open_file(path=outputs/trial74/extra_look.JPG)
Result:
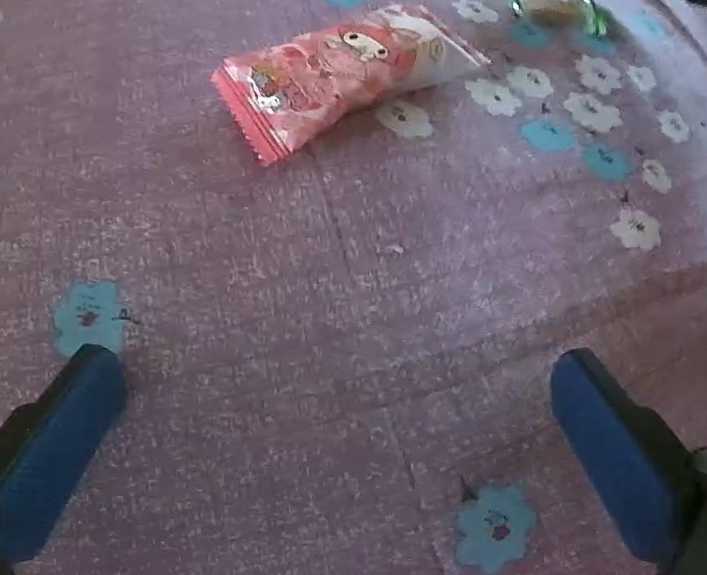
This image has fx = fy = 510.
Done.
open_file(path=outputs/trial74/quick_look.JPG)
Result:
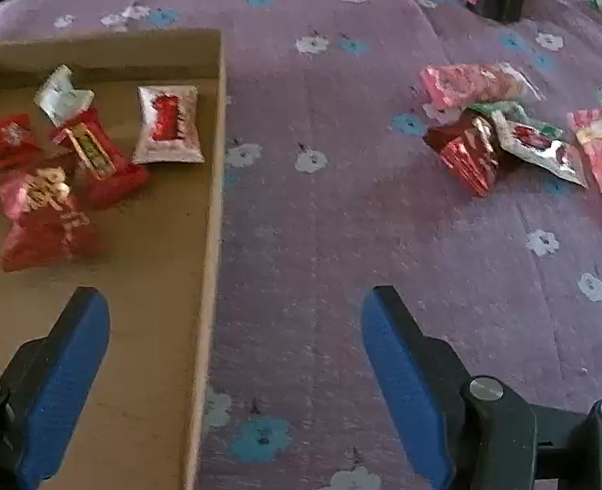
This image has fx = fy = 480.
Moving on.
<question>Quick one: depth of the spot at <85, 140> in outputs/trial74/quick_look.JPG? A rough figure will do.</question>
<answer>~0.24 meters</answer>
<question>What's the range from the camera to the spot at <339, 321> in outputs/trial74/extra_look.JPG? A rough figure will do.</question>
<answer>~0.13 meters</answer>
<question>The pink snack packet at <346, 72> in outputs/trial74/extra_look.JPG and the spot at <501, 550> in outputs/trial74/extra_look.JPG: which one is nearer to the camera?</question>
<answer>the spot at <501, 550> in outputs/trial74/extra_look.JPG</answer>
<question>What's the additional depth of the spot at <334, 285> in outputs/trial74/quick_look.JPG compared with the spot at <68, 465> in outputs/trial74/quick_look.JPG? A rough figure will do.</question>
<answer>~0.06 meters</answer>
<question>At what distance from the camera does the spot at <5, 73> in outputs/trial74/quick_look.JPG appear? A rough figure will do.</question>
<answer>~0.28 meters</answer>
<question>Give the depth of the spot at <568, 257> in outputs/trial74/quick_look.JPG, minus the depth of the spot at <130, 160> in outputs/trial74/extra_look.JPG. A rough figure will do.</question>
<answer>0.10 meters</answer>
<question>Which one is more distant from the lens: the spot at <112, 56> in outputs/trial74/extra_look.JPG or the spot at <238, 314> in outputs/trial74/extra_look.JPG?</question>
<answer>the spot at <112, 56> in outputs/trial74/extra_look.JPG</answer>
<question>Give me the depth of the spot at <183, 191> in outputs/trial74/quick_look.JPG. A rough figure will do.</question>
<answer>~0.25 meters</answer>
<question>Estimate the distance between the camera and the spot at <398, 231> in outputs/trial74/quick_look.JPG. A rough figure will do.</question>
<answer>~0.24 meters</answer>
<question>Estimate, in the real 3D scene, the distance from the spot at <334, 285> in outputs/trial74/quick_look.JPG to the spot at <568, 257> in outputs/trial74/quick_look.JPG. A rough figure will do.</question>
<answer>~0.13 meters</answer>
